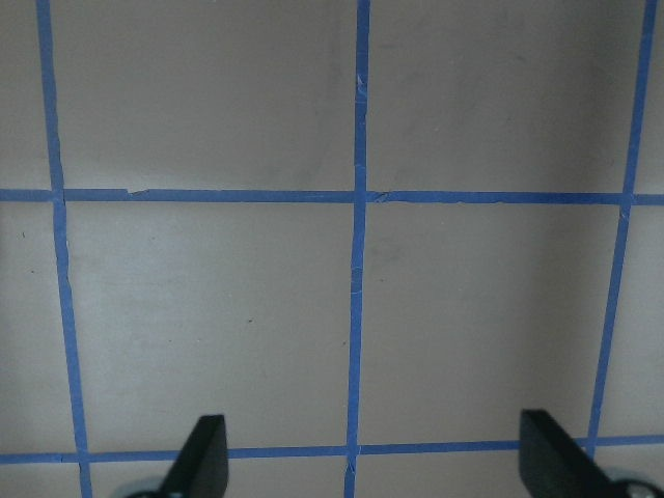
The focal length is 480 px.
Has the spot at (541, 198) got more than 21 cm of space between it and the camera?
yep
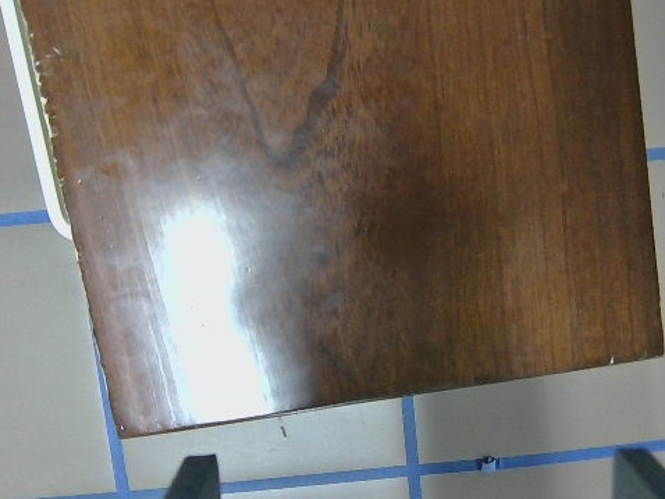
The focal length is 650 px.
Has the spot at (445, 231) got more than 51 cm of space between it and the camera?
nope
